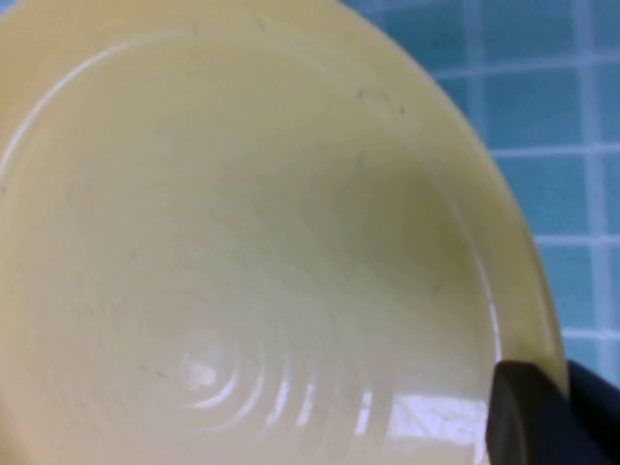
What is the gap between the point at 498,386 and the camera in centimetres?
11.0

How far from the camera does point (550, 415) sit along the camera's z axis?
9.0 centimetres

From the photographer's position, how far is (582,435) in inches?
3.33

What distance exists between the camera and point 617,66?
0.272m

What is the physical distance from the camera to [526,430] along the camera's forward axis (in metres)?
0.086

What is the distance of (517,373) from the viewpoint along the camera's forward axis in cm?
10.5

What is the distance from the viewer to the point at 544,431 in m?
0.085

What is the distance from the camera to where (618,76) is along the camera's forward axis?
0.271 metres

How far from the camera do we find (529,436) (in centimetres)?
8.4
